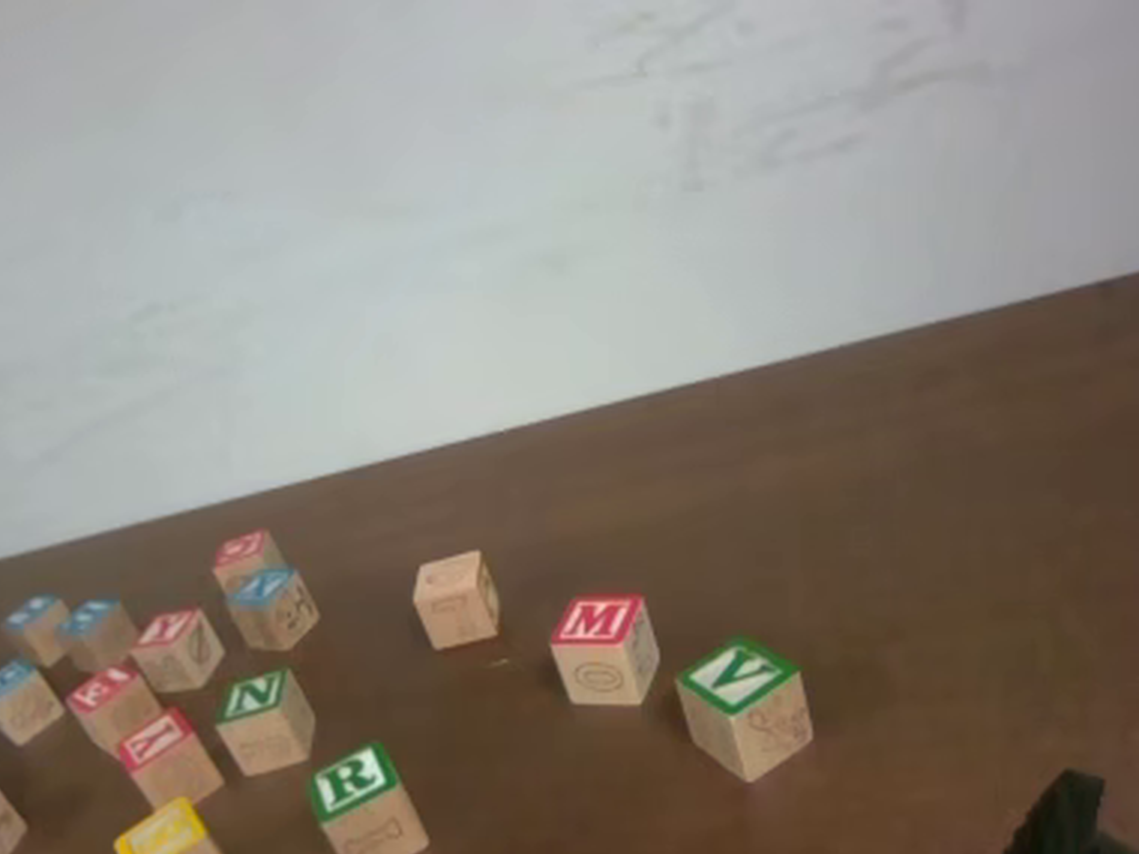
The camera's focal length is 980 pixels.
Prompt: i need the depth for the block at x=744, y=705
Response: 30.9 cm

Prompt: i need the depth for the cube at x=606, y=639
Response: 36.4 cm

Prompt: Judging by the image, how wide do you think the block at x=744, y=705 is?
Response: 4.2 cm

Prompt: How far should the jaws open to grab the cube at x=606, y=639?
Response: 3.9 cm

